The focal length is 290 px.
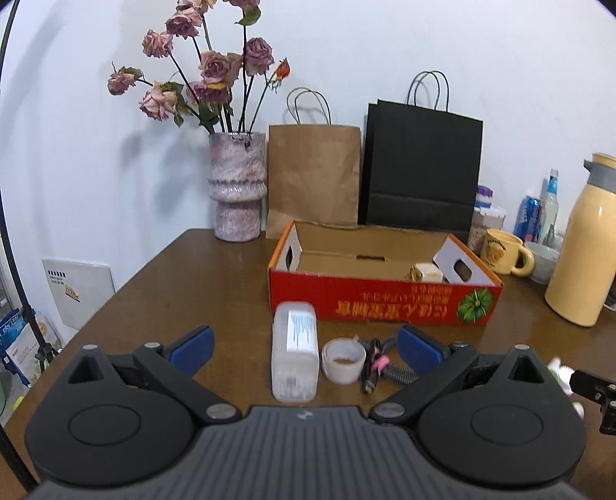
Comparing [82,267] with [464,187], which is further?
[82,267]

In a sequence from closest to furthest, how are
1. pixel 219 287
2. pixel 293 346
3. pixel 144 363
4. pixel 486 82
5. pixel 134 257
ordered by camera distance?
1. pixel 144 363
2. pixel 293 346
3. pixel 219 287
4. pixel 486 82
5. pixel 134 257

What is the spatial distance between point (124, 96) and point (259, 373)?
2.611 ft

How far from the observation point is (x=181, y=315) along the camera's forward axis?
1.196 feet

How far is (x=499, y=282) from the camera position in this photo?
34.1cm

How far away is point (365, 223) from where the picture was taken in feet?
1.98

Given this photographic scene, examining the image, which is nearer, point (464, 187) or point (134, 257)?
point (464, 187)

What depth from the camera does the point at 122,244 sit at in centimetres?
76.7

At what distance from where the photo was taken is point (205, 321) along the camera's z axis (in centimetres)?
35.8

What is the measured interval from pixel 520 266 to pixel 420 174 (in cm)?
31.7

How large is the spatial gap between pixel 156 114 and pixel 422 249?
0.58 meters

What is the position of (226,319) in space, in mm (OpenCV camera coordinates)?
(-106, 83, 367)

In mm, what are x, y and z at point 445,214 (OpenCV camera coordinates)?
(307, -93, 578)

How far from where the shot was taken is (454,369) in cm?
7.6

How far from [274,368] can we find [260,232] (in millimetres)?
486

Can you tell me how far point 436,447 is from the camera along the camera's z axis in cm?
4.4

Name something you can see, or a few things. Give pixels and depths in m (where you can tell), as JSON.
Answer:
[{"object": "coiled black cable", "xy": [385, 364]}, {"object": "brown paper bag", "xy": [314, 177], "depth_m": 0.610}, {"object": "white plastic case", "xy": [295, 344], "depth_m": 0.237}, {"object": "open red cardboard box", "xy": [381, 302], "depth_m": 0.356}]

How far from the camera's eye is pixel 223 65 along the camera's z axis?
1.289 ft
